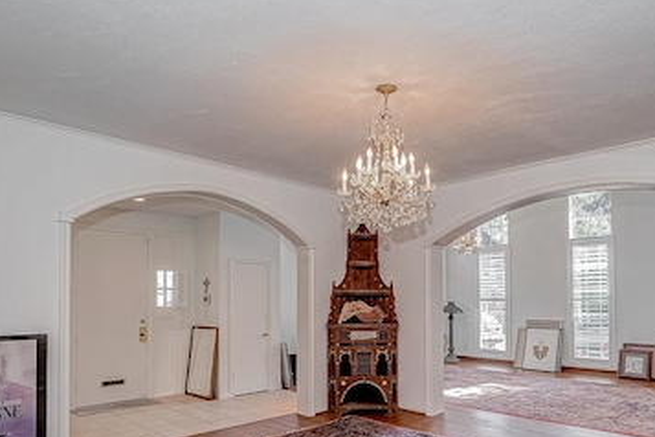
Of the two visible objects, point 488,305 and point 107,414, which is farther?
point 488,305

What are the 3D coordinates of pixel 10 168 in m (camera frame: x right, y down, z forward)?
(-2.43, -0.37, 4.33)

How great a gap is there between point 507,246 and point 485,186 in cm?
513

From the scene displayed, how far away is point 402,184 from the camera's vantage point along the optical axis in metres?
3.40

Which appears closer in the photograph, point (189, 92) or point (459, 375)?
point (189, 92)

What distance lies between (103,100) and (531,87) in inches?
115

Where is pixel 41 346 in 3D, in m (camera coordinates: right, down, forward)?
(-2.21, 1.01, 4.26)

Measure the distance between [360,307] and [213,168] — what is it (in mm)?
2446

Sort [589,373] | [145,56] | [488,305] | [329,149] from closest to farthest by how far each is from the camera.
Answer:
[145,56], [329,149], [589,373], [488,305]

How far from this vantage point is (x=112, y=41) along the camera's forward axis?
2952 mm

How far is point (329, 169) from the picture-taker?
18.4ft

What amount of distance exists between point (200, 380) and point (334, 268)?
8.99 feet

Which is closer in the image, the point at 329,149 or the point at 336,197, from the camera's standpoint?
the point at 329,149

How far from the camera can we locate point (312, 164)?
17.7 ft

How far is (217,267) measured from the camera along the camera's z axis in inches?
304

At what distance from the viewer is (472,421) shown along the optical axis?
5689 millimetres

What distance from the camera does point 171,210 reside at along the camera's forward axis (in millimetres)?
7749

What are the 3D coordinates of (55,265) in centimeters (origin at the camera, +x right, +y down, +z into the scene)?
(-218, 40, 446)

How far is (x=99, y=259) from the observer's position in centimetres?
738

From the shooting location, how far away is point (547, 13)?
247 centimetres

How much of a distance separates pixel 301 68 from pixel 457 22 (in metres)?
0.97

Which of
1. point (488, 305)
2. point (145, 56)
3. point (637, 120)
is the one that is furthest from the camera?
point (488, 305)

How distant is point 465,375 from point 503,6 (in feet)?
24.7
